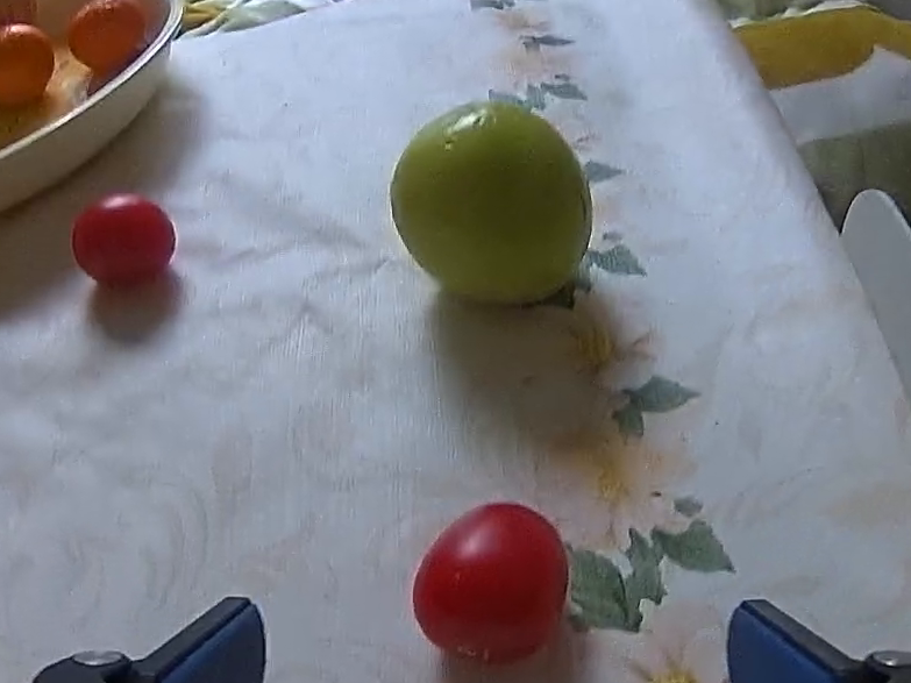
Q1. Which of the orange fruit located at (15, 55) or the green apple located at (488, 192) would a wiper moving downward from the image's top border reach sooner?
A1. The orange fruit.

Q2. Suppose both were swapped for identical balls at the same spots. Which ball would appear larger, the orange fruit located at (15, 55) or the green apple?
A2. The green apple.

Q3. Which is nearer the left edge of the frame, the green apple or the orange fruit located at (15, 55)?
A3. The orange fruit.

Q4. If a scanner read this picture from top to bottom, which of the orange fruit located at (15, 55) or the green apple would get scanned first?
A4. The orange fruit.

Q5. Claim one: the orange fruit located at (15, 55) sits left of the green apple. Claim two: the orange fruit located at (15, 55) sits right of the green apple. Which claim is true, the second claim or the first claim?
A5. The first claim.

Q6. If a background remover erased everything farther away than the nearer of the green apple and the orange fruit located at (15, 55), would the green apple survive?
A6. Yes.

